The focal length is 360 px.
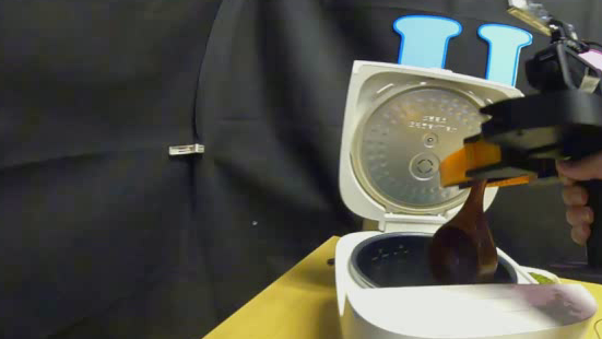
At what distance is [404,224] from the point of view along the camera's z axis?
0.472 metres

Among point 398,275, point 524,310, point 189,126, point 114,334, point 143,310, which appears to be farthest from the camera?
point 189,126

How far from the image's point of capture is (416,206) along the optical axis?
0.470 meters

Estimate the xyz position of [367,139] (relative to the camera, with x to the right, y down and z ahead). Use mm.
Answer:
(84, -45, 449)

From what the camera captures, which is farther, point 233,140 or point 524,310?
point 233,140

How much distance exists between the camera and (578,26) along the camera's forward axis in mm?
584

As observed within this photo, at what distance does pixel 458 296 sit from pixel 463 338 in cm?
4.1

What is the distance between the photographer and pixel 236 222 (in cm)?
96.1

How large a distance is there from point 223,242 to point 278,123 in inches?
15.42

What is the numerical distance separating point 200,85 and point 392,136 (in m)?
0.663

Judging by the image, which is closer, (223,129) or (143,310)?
(143,310)

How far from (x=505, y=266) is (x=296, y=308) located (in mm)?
329

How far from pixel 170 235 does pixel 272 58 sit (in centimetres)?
58.1

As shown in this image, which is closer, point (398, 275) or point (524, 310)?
point (524, 310)

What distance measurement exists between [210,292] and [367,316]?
87.4cm

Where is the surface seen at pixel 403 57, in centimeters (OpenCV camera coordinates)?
(22.3, -31.7, 78.9)

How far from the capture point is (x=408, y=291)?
232 mm

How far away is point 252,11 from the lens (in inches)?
36.03

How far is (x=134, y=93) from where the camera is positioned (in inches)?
29.54

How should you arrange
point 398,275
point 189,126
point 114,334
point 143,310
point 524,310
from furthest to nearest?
point 189,126 → point 143,310 → point 114,334 → point 398,275 → point 524,310

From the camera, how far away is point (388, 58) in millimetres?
806

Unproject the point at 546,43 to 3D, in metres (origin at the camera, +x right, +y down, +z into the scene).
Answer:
(0.525, -0.382, 0.630)

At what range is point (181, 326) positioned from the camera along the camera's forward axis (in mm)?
882
